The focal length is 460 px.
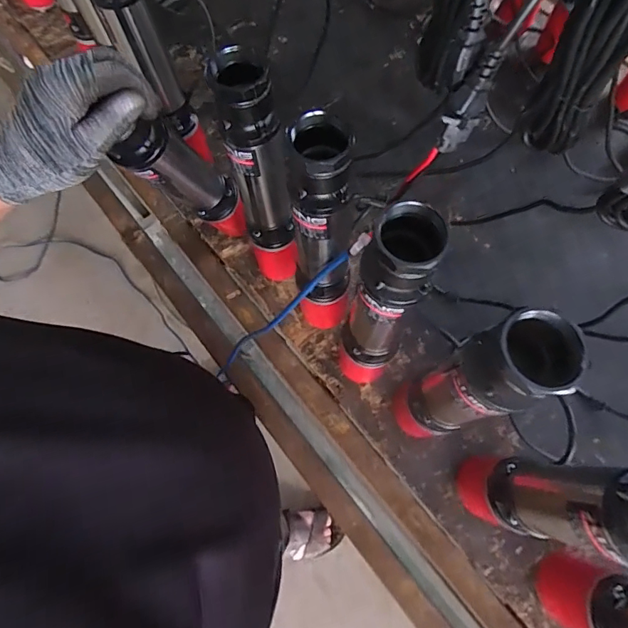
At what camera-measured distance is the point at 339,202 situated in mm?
399

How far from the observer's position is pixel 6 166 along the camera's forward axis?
354 mm

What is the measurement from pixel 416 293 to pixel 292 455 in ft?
1.322

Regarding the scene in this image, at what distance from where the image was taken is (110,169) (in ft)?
4.635

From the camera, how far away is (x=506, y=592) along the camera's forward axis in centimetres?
66.2

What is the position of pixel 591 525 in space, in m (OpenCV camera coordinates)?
(0.199, 0.144, 0.356)

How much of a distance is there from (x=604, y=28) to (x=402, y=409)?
543mm

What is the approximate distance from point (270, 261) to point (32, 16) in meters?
0.862

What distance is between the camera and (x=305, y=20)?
92.1 cm

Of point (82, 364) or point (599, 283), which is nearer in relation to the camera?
point (82, 364)

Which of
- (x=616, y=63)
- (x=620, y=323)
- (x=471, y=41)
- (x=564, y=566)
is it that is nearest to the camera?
(x=471, y=41)

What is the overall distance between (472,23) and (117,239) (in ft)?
5.137

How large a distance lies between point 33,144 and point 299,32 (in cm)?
79.4

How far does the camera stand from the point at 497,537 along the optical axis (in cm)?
67.6

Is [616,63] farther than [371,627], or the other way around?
[371,627]

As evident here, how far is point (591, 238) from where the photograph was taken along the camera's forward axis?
778 mm

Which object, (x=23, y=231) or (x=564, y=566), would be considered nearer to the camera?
(x=564, y=566)

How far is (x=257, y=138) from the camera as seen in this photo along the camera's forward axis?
0.420 metres

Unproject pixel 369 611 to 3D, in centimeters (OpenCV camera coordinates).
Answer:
(14.7, 73.8, 133.4)

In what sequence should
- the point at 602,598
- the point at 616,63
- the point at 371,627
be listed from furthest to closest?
the point at 371,627, the point at 602,598, the point at 616,63

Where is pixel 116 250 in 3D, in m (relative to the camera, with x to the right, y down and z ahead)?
(-0.701, -0.245, 1.629)

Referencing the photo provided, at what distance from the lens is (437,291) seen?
75.7 cm

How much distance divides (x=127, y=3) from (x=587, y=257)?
79.2 cm
